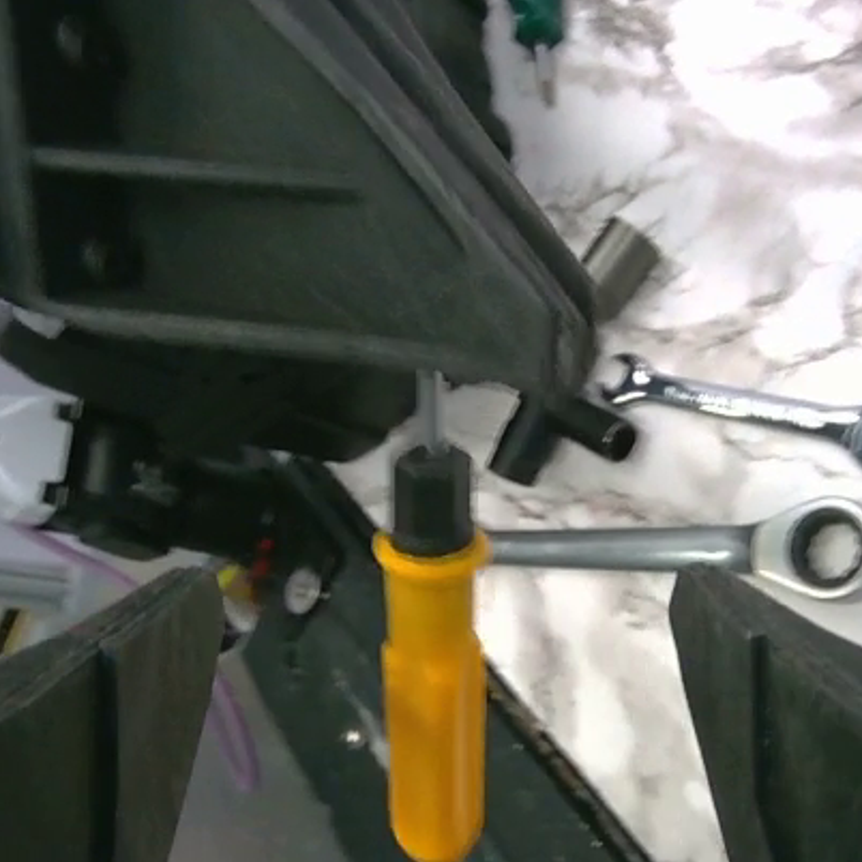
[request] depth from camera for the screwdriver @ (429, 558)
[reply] The screwdriver @ (429, 558) lies at roughly 13.3 centimetres from the camera.
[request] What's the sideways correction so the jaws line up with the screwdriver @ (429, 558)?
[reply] To be in line with the screwdriver @ (429, 558), the fingertips should slide 0.2 centimetres left.
